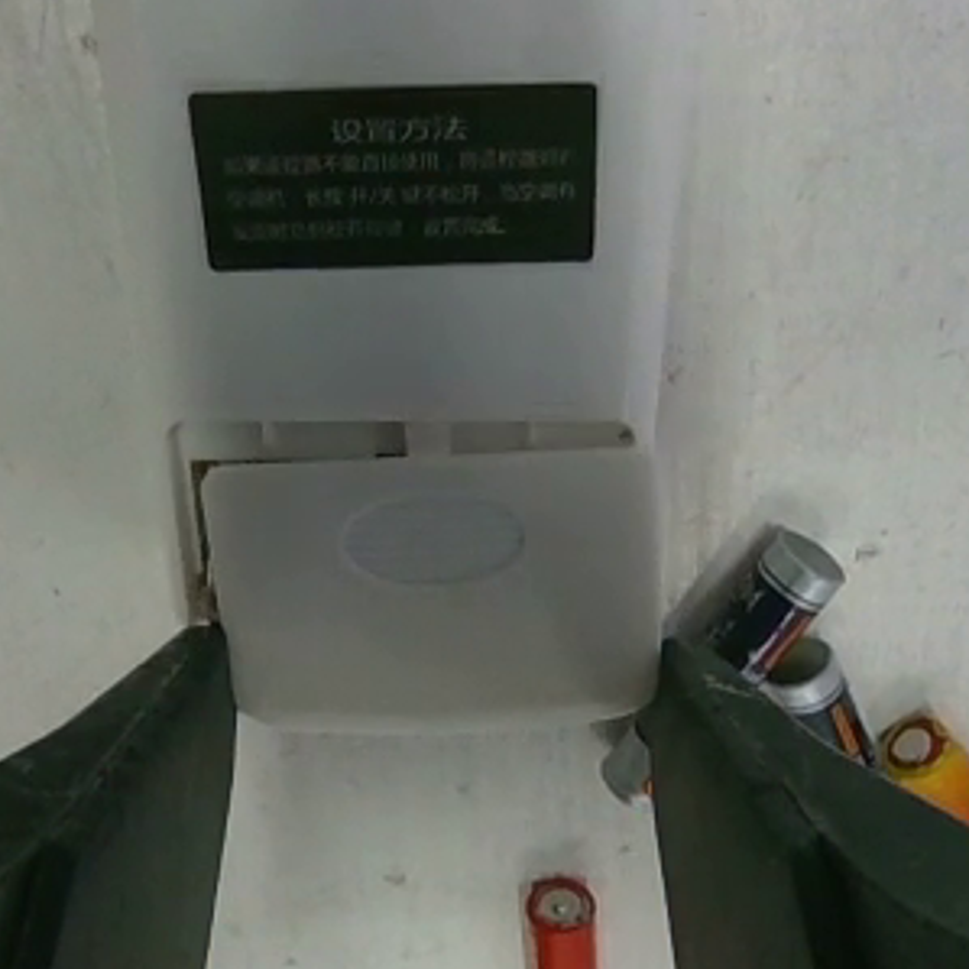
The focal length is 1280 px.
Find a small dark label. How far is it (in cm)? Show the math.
Pixel: (338, 176)
Edges: (197, 182), (593, 172)
Size in pixels = sqrt((593 - 197)**2 + (182 - 172)**2) = 396 px
True size ~ 3.6 cm
Distance = focal length * true size / size in pixels = 1280 * 3.6 / 396 = 11.6 cm
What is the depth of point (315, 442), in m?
0.13
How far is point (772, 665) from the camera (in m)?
0.16
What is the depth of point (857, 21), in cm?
12.8
